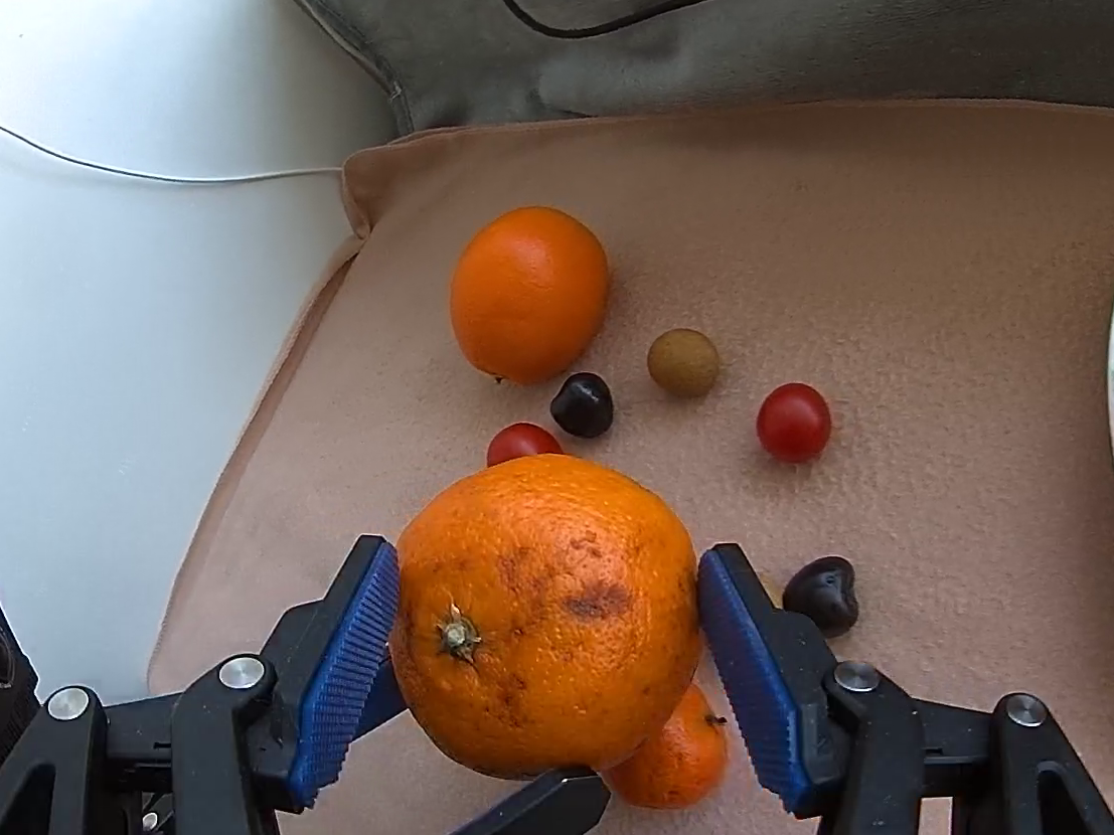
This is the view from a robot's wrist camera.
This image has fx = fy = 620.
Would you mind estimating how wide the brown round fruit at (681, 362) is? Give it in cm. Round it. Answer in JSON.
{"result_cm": 3}
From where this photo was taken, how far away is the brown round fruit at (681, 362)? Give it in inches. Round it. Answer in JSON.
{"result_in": 9}
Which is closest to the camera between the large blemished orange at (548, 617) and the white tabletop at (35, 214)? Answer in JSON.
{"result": "large blemished orange"}
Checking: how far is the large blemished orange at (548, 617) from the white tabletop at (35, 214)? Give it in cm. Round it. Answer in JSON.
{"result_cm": 36}
